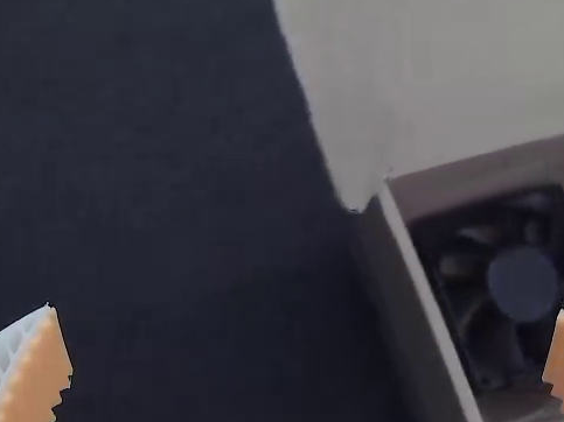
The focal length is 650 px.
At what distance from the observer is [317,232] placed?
0.361 metres

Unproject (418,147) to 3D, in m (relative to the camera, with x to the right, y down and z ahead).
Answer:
(0.059, -0.028, 0.274)

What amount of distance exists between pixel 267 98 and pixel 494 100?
162mm

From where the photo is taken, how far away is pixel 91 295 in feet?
1.129

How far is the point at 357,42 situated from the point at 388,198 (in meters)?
0.070

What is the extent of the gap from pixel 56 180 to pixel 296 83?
16.3 cm

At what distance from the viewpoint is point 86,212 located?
14.40 inches

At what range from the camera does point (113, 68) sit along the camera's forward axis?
41.2cm

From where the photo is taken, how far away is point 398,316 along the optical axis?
30.0cm

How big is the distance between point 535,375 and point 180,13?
0.330 m

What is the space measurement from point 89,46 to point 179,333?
21.7cm

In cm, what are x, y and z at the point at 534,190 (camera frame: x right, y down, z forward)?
(14.3, -1.2, 34.4)

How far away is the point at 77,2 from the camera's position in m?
0.441

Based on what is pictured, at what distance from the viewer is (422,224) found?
0.342 meters

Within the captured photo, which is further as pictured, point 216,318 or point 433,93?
point 216,318

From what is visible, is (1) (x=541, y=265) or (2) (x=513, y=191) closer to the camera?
(1) (x=541, y=265)

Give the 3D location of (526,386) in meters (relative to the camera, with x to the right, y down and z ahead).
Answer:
(0.126, 0.091, 0.304)

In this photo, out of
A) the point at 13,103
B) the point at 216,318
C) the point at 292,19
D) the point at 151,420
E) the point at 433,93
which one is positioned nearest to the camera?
the point at 292,19

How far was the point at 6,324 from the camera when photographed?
335mm

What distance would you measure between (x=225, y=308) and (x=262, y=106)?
0.429ft

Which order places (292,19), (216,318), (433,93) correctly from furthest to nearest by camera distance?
(216,318) → (433,93) → (292,19)

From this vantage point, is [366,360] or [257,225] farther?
[257,225]

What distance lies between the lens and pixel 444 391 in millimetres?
251
